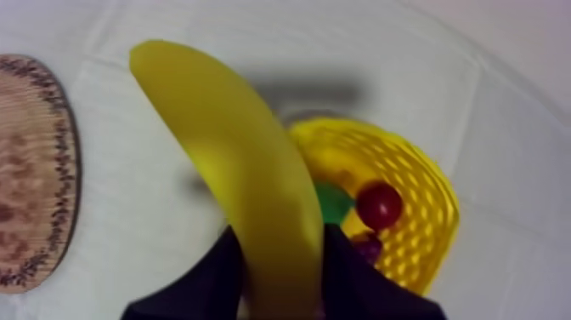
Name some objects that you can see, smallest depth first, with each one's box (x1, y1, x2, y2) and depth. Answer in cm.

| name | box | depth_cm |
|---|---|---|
| green plastic object | [315, 182, 354, 225] | 29.1 |
| round wooden board | [0, 54, 81, 293] | 29.5 |
| red ball | [355, 182, 403, 231] | 30.7 |
| yellow plastic basket | [290, 118, 459, 294] | 31.5 |

